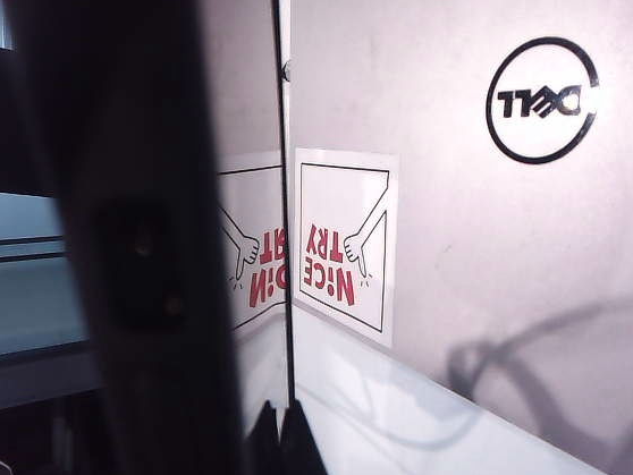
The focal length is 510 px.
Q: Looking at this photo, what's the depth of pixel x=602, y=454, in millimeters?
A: 160
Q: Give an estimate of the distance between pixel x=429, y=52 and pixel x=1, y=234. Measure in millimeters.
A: 3481
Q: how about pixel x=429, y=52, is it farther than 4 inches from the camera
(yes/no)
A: yes
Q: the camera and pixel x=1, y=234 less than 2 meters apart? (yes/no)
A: no
